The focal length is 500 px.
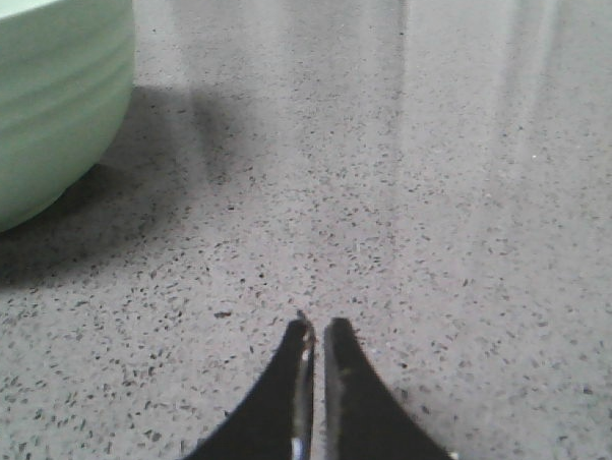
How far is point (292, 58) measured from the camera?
15.11 inches

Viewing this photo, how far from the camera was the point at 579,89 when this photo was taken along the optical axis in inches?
12.00

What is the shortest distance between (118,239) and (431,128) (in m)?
0.174

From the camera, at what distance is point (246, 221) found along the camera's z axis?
222 millimetres

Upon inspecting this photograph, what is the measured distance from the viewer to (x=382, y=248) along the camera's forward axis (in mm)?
201

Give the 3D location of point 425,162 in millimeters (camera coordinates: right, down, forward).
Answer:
(61, -34, 251)

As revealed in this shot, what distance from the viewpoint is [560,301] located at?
173 mm

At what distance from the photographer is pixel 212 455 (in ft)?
0.220

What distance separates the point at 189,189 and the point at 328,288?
3.88 inches

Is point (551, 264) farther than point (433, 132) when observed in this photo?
No

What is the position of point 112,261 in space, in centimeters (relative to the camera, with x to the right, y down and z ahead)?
(-7.9, 1.3, 20.7)

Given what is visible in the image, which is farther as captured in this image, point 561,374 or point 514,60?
point 514,60

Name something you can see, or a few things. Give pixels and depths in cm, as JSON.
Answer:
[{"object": "green bowl", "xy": [47, 98], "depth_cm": 17.3}]

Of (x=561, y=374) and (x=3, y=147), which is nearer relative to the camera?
(x=561, y=374)

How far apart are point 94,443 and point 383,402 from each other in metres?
0.102

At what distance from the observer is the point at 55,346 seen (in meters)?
0.173

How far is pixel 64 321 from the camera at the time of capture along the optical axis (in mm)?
182

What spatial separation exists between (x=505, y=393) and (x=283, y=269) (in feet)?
0.293
